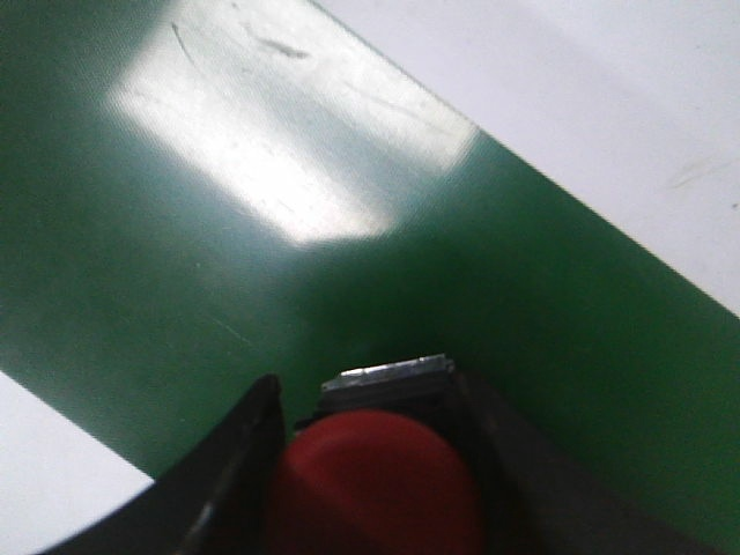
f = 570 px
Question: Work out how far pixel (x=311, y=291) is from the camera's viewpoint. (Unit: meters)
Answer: 0.176

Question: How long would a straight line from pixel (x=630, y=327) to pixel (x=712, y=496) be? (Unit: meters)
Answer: 0.059

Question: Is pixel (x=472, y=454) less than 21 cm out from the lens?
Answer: yep

